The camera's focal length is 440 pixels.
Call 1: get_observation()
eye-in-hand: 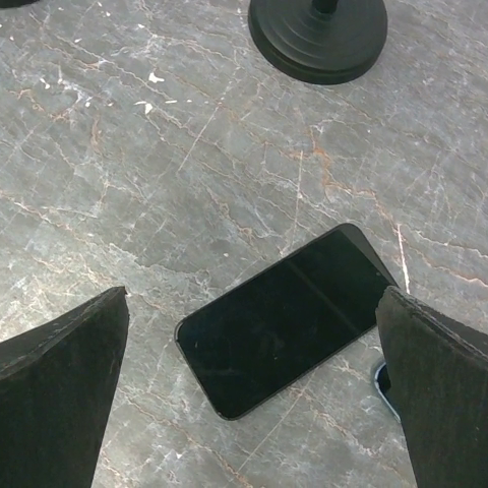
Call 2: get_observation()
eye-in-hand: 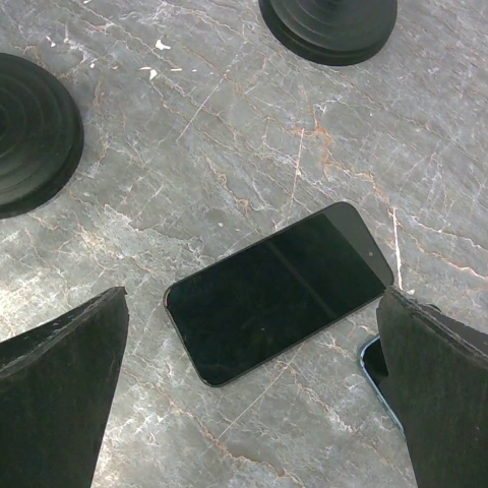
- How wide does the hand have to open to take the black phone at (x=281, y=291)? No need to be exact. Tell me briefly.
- Just about 0.07m.
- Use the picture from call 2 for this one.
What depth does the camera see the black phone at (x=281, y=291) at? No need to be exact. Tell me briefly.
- Around 0.29m.
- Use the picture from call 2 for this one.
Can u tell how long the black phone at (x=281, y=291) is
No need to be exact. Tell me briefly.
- My estimate is 0.15m.
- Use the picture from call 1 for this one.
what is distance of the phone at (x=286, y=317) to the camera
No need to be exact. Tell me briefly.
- It's 0.29m away.
